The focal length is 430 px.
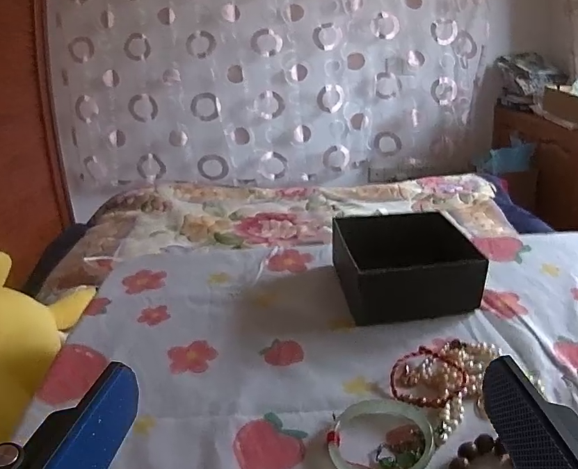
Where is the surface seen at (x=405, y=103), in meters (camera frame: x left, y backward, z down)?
(-0.613, -2.138, -0.700)

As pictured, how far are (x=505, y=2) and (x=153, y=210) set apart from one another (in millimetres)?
2147

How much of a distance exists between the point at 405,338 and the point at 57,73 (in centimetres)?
226.8

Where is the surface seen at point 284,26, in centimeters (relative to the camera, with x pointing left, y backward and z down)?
(3.0, -195.7, -103.9)

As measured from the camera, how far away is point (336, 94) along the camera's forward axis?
2.113m

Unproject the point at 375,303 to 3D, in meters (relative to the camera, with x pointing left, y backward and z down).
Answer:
(-0.076, -0.369, 0.061)

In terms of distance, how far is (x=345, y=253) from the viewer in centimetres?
41.0

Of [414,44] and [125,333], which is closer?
[125,333]

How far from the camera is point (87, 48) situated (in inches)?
74.71

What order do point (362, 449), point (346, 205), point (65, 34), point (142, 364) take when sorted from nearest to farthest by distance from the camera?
1. point (362, 449)
2. point (142, 364)
3. point (346, 205)
4. point (65, 34)

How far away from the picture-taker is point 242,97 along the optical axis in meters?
2.085

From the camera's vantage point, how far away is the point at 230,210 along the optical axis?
1.388m

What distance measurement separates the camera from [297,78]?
6.789 feet

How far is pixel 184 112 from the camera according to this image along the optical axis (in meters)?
2.086

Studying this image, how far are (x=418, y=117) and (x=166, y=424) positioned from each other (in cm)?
217.6

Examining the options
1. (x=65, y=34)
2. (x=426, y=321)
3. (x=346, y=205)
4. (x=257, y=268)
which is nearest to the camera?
(x=426, y=321)

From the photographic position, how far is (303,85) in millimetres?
2085

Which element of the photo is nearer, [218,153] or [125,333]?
[125,333]

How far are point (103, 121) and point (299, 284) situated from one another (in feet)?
6.561

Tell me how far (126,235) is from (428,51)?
1.758 meters

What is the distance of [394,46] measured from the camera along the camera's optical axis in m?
2.015

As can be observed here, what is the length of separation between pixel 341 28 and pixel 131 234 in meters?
1.496
